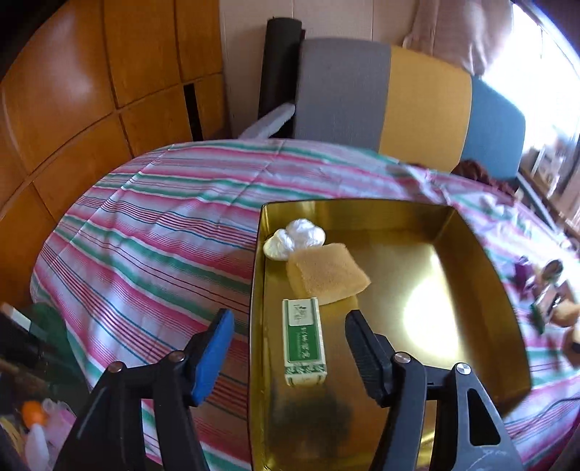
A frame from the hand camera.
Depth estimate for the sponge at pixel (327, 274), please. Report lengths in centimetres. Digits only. 21.1
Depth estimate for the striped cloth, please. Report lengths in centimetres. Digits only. 26.9
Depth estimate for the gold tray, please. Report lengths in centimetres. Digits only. 22.3
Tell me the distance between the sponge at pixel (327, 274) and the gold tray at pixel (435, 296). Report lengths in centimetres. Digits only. 14.5
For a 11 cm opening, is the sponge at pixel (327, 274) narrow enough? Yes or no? yes
